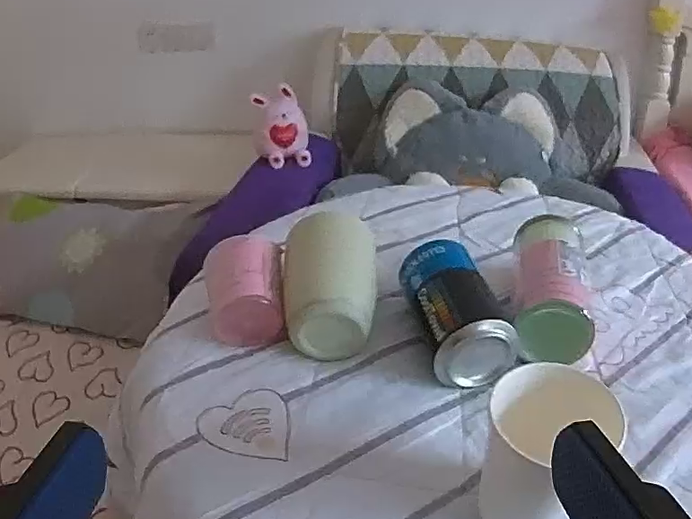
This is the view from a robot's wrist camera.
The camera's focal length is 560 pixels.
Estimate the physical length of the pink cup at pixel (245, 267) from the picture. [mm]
87 millimetres.
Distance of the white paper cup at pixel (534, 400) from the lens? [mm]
263 millimetres.
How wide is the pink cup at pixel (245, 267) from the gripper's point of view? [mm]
57 millimetres.
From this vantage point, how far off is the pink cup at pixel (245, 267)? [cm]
42.7 centimetres.
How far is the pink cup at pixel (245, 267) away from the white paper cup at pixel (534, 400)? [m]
0.245 metres.
